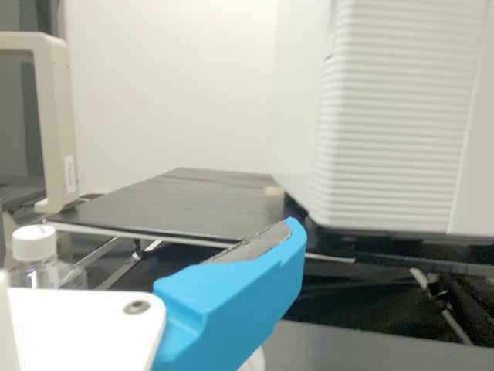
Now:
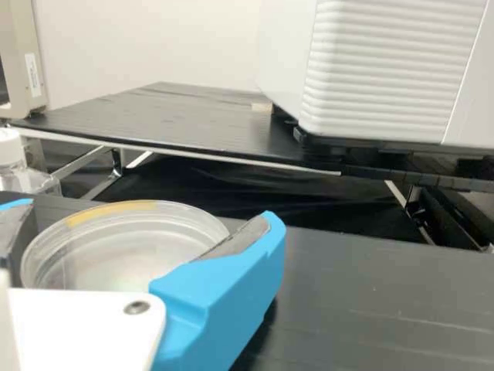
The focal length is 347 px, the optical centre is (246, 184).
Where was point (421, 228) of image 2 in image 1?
[444, 312]
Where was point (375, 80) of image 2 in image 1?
[377, 178]
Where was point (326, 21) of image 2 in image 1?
[329, 130]
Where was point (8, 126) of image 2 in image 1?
[44, 221]
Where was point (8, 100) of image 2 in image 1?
[45, 196]
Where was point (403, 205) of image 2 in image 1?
[424, 286]
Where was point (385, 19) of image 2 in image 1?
[380, 127]
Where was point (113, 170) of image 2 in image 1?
[133, 253]
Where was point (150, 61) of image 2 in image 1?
[171, 149]
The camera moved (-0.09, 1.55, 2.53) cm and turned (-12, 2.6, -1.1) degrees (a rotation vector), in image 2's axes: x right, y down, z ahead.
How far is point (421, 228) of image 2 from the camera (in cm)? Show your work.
Match in image 1: (444, 312)
Lens distortion: small
Corrected for the turn = (444, 312) rotated by (12, -2.6, 1.1) degrees = (412, 236)
Parallax in x = 412 − 421 = -9 px, too small to triangulate
Depth by eye ≈ 62.0 cm
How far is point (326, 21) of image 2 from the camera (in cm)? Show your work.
Match in image 1: (329, 130)
Lens distortion: small
Corrected for the turn = (329, 130) rotated by (12, -2.6, 1.1) degrees = (318, 54)
Parallax in y = 54 − 21 = 33 px
Pixels from centre = 54 − 184 = -130 px
Depth = (focal length × move down − pixels from centre × move ahead) ÷ parallax = (347 × 1.55 − (-130) × 2.53) ÷ 33 = (537.85 − (-328.9)) ÷ 33 = 866.75 ÷ 33 = 26.3 cm
